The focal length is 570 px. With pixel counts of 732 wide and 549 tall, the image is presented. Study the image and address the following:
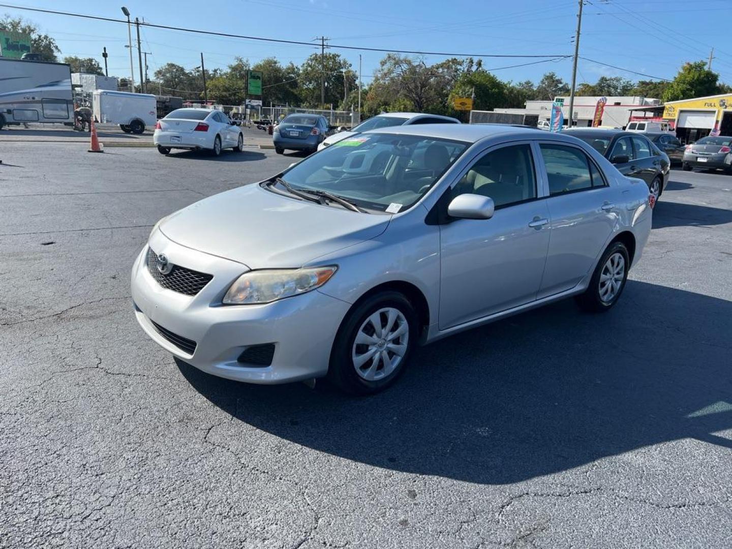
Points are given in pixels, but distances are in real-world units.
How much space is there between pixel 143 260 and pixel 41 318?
1365 mm

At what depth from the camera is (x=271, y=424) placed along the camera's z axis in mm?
3354

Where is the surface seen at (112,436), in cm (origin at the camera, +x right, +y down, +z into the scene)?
(-138, 89, 312)

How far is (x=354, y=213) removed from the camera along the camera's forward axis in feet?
12.6

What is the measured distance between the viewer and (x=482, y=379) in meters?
4.08

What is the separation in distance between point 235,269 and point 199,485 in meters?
1.15

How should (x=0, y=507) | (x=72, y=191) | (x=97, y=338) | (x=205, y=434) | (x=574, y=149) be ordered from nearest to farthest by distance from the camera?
(x=0, y=507), (x=205, y=434), (x=97, y=338), (x=574, y=149), (x=72, y=191)

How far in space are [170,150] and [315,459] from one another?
57.3 feet

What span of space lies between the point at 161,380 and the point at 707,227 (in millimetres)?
10753

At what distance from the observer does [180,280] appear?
346 cm

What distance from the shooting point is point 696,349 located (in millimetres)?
4926

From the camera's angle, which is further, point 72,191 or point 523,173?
point 72,191

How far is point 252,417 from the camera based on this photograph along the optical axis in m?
3.41

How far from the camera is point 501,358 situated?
445cm

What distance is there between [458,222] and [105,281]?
12.0 feet

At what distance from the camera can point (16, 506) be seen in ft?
8.43

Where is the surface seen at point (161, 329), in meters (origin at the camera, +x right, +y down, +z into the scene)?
(-1.27, 0.34, 3.55)

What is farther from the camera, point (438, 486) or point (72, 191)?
point (72, 191)

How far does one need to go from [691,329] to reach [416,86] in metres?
65.8

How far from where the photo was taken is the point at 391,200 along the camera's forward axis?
4008mm

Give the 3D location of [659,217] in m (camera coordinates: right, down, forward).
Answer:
(6.05, -1.17, 11.77)

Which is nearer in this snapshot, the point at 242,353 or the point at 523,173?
the point at 242,353

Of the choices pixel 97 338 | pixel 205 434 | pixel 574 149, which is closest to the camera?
pixel 205 434
